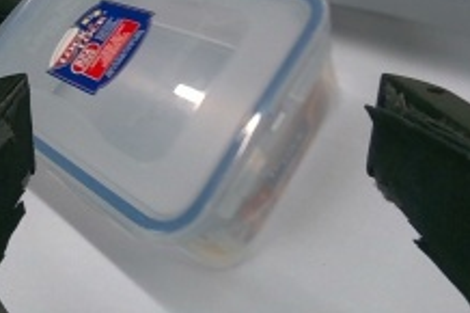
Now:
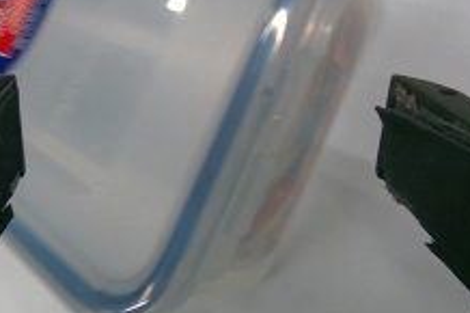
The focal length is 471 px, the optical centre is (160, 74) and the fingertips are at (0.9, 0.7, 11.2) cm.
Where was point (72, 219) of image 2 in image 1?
[130, 178]
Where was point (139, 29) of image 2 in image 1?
[187, 82]
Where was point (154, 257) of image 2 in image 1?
[184, 207]
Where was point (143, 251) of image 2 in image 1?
[177, 202]
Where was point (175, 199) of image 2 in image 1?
[200, 179]
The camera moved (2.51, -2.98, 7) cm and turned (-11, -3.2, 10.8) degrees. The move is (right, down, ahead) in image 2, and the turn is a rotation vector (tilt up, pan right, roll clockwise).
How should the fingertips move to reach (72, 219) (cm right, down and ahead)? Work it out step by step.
Match in image 1: (130, 178)
Lens distortion: small
Corrected for the turn = (130, 178) rotated by (11, 3.2, -10.8) degrees = (168, 88)
Shift in y = 88 − 219 = -131 px
Pixels from centre = 88 − 74 = 14 px
Depth = (focal length × move down − pixels from centre × move ahead) ÷ shift = (471 × (-2.98) − 14 × 7) ÷ (-131) = (-1403.58 − 98) ÷ (-131) = -1501.58 ÷ (-131) = 11.5 cm
Right of the camera = (x − centre x) × depth ÷ focal length = (72 − 160) × 11.5 ÷ 471 = -2.1 cm
Down from the camera = (y − centre y) × depth ÷ focal length = (219 − 74) × 11.5 ÷ 471 = 3.5 cm
Offset = (right, down, depth) − fingertips = (-2.1, 3.5, 11.5) − (0.9, 0.7, 11.2) = (-3.0, 2.8, 0.3) cm
If I closed now, would that point be between the fingertips? no
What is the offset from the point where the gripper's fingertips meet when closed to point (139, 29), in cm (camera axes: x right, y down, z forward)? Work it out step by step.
Match in image 1: (187, 82)
Lens distortion: small
Corrected for the turn = (187, 82) rotated by (11, 3.2, -10.8) degrees = (206, -17)
Shift in x = 206 − 139 = 67 px
Pixels from centre = 206 − 160 = 46 px
Depth = (focal length × move right − pixels from centre × move ahead) ÷ shift = (471 × 2.51 − 46 × 7) ÷ 67 = (1182.21 − 322) ÷ 67 = 860.21 ÷ 67 = 12.8 cm
Right of the camera = (x − centre x) × depth ÷ focal length = (139 − 160) × 12.8 ÷ 471 = -0.6 cm
Down from the camera = (y − centre y) × depth ÷ focal length = (29 − 74) × 12.8 ÷ 471 = -1.2 cm
Offset = (right, down, depth) − fingertips = (-0.6, -1.2, 12.8) − (0.9, 0.7, 11.2) = (-1.5, -1.9, 1.6) cm
If I closed now, would that point be between the fingertips? no
